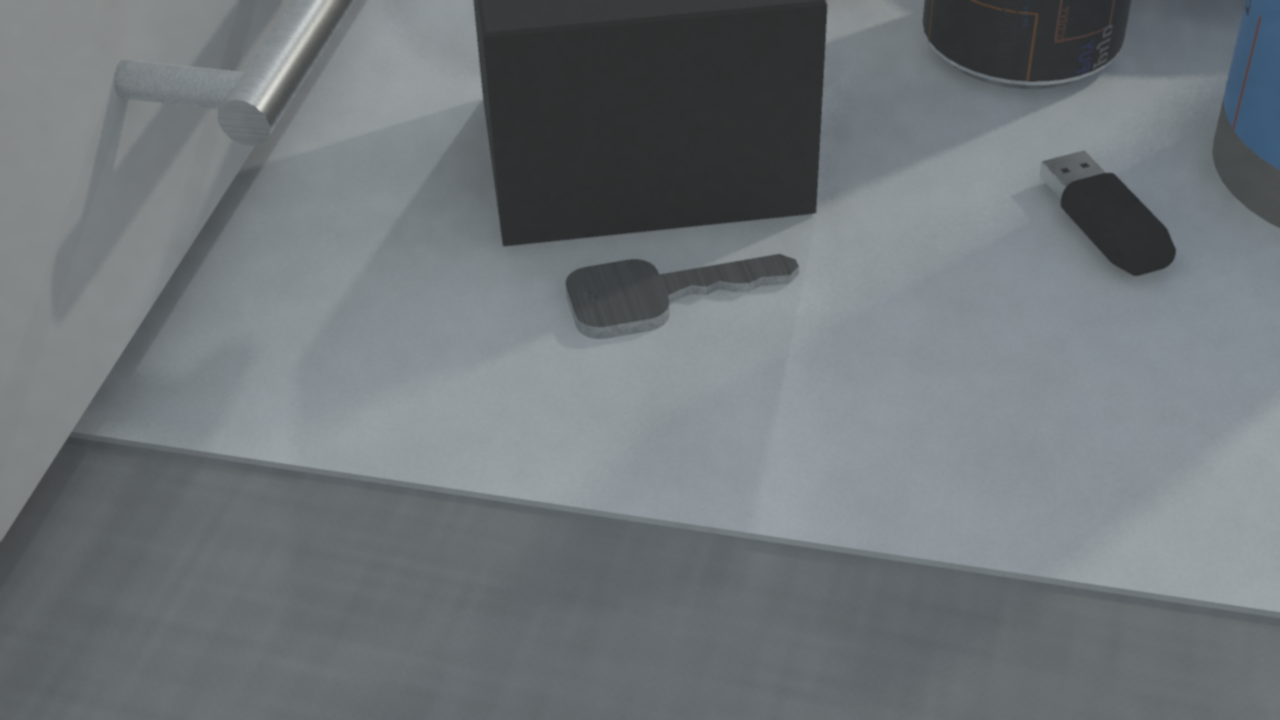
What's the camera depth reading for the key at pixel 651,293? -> 40.7 centimeters
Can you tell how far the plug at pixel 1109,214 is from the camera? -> 41.6 centimeters
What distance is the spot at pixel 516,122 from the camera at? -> 40.2 centimeters
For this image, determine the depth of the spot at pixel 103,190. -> 36.4 centimeters
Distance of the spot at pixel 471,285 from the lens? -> 41.6 centimeters
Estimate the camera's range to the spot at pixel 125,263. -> 37.8 centimeters
